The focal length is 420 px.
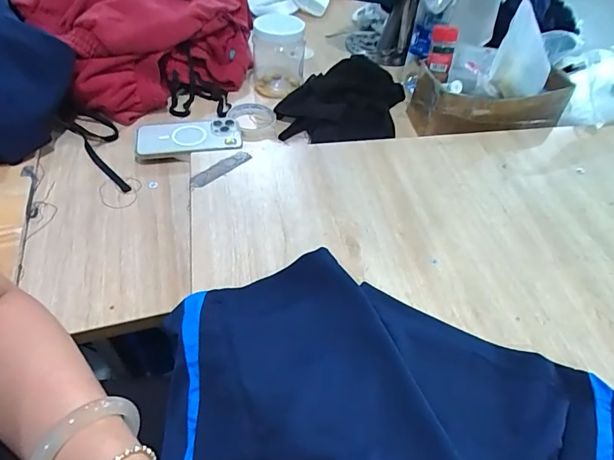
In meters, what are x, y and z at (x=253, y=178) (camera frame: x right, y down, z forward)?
(-0.074, -0.071, 0.583)

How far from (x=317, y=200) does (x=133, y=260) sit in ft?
0.814

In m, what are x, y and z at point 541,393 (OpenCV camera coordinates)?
(0.215, 0.151, 0.389)

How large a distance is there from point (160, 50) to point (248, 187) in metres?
0.343

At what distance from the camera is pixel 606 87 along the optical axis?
816mm

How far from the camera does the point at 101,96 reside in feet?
2.186

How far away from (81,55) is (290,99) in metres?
0.352

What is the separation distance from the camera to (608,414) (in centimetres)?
37.7

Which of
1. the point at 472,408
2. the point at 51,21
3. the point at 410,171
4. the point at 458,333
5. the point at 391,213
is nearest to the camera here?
the point at 472,408

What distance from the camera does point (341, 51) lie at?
3.259 feet

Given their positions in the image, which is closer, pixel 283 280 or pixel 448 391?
pixel 448 391

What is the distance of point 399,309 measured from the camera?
45.1 cm

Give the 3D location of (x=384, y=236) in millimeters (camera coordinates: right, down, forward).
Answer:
(96, 8, 529)

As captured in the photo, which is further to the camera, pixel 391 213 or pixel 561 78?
pixel 561 78

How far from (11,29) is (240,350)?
1.959ft

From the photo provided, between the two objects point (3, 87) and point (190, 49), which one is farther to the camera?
point (190, 49)

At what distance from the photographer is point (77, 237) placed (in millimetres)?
555

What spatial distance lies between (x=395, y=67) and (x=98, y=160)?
0.633 metres

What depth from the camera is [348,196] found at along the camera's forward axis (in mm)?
571

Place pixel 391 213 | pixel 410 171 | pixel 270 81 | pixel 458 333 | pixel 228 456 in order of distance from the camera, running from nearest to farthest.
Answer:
pixel 228 456 < pixel 458 333 < pixel 391 213 < pixel 410 171 < pixel 270 81

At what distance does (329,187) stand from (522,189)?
0.277 m

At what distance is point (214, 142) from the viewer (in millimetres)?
666

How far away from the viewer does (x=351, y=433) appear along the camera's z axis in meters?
0.350
